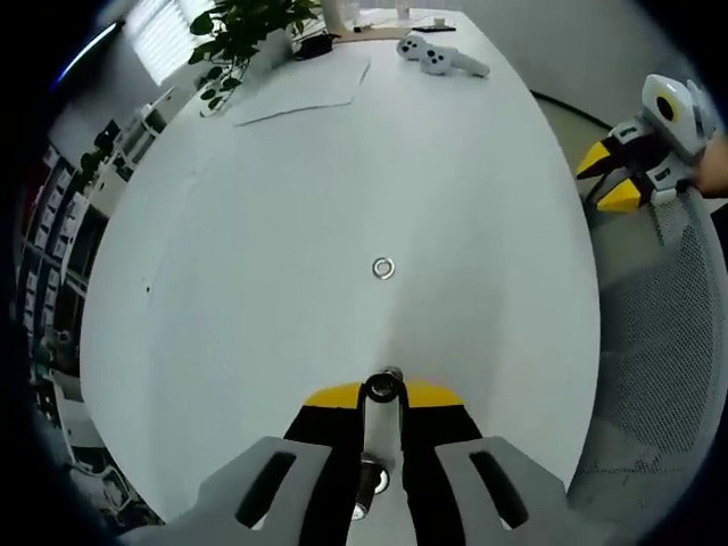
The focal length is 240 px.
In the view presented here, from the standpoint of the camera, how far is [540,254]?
19.5 centimetres

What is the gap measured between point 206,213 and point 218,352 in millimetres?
201

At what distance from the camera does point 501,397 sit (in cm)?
16.3

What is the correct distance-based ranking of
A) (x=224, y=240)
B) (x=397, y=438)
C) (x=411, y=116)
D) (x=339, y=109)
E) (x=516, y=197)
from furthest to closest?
(x=339, y=109), (x=411, y=116), (x=224, y=240), (x=516, y=197), (x=397, y=438)

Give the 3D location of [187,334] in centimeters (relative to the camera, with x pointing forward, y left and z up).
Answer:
(22.0, 23.0, -7.1)

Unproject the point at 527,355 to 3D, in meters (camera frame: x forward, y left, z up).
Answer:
(0.170, -0.130, -0.068)

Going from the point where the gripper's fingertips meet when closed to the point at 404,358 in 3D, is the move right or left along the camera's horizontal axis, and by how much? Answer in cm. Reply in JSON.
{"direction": "right", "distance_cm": 2.5}

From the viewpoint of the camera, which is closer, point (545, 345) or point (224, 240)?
point (545, 345)

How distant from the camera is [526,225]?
0.677 ft

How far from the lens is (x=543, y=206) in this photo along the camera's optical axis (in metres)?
0.21

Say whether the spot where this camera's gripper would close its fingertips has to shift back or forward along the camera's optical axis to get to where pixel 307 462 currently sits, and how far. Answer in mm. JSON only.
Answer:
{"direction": "back", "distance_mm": 75}

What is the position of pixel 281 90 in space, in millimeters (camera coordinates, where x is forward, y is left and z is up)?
(374, 205, 404)

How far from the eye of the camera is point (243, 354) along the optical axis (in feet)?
0.67

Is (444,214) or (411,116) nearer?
(444,214)

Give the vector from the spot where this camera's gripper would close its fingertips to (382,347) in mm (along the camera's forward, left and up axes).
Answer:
(67, -8, -7)

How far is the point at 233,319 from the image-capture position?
217mm

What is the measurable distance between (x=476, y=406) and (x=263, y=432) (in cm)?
19.5

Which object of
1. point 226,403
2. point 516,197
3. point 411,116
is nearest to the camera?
point 226,403

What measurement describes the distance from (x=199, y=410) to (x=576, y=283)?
430 millimetres

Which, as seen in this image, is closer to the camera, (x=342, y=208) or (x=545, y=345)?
(x=545, y=345)

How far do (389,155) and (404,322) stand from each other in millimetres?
190

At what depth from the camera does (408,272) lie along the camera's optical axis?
0.21 m

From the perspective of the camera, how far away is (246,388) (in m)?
0.19

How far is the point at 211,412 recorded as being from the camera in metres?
0.19

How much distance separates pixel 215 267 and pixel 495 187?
1.093 feet

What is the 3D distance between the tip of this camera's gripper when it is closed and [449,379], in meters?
0.09

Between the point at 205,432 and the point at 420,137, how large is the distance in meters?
0.44
